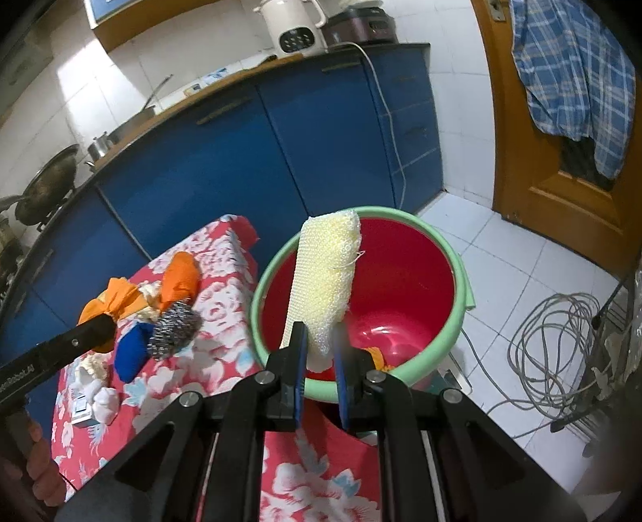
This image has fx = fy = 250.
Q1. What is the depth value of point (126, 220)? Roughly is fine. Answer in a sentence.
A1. Point (126, 220) is at a depth of 0.47 meters.

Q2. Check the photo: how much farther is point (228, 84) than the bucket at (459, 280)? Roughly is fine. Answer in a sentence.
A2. Subtracting the depth of the bucket at (459, 280) from that of point (228, 84) gives 0.24 meters.

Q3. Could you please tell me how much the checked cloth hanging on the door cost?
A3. I can't tell from the photo.

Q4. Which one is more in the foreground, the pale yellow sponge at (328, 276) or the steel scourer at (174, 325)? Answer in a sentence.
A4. Out of the pale yellow sponge at (328, 276) and the steel scourer at (174, 325), closest to the camera is the pale yellow sponge.

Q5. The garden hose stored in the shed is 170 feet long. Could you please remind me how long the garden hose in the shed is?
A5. 170 feet

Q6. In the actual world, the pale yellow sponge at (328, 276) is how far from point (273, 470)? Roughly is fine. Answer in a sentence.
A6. A straight line from the pale yellow sponge at (328, 276) to point (273, 470) would be 0.15 meters long.

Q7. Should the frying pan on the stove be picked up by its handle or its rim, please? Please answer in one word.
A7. Handle

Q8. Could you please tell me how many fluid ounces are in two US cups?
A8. 16 fluid ounces

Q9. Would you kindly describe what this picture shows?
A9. A gripper holds a pale yellow textured item over a red and green tub in a kitchen with blue cabinets, beside a floral cloth with cleaning items on it.

